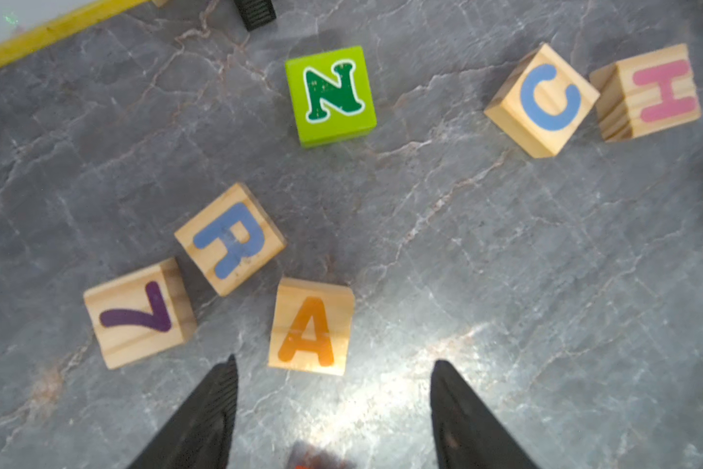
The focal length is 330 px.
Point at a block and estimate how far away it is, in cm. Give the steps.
Position in the image: (540, 106)
Endpoints: (510, 74), (574, 131)
Apparent size = √((574 − 510)² + (131 − 74)²) = 86 px
True size ≈ 3.2 cm
Distance from the camera = focal length × true size / apparent size = 330 × 3.2 / 86 = 12.3 cm
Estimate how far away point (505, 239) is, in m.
0.140
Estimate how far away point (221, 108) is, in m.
0.134
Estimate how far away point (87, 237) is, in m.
0.132
